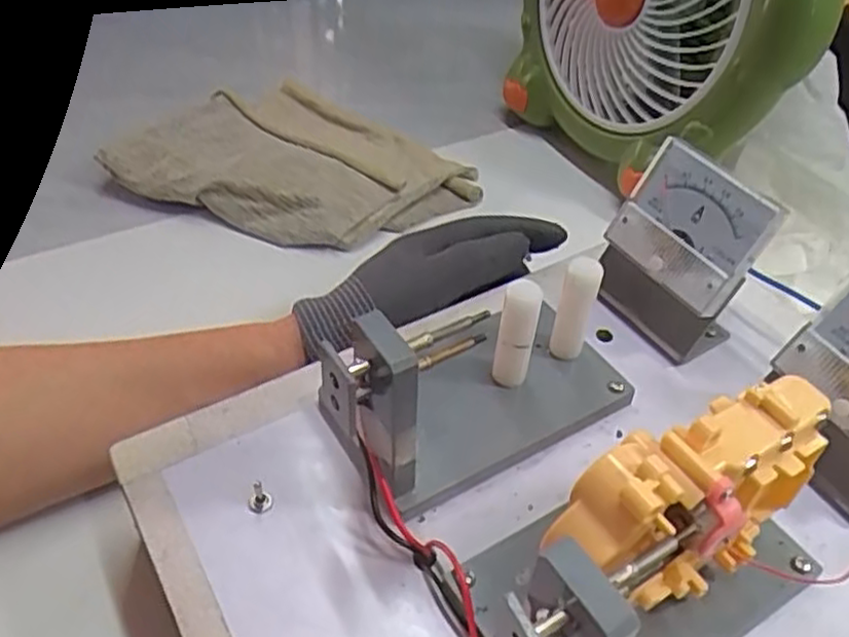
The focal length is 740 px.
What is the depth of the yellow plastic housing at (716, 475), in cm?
23.0
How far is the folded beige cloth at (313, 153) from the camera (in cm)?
54.2
